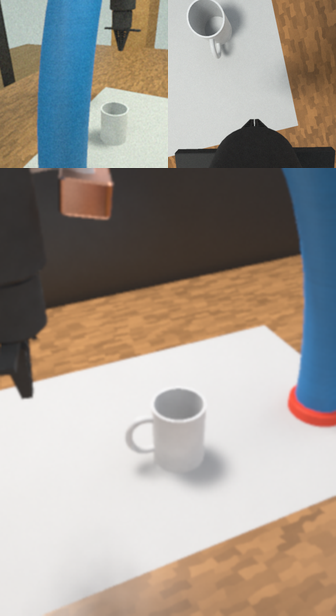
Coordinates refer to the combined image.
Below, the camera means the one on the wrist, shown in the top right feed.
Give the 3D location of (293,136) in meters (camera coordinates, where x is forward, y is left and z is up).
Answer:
(0.372, -0.117, -0.150)

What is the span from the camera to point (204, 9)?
279mm

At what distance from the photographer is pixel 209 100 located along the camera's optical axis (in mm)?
358

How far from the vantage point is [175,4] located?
0.326 meters

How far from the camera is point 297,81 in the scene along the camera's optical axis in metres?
0.351

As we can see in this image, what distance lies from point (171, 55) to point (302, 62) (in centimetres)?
33.2

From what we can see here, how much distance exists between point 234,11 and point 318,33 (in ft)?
0.700

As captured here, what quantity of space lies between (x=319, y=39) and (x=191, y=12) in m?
0.296

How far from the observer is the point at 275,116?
0.364m

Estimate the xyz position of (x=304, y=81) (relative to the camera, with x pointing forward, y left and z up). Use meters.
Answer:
(0.351, -0.140, 0.006)

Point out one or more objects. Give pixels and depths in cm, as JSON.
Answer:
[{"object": "mug", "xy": [209, 23], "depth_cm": 32.8}]

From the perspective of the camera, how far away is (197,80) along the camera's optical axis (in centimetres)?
35.1

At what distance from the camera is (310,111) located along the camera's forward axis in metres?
0.362

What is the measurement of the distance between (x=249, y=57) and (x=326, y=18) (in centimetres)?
21.3

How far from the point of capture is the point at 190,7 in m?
0.244
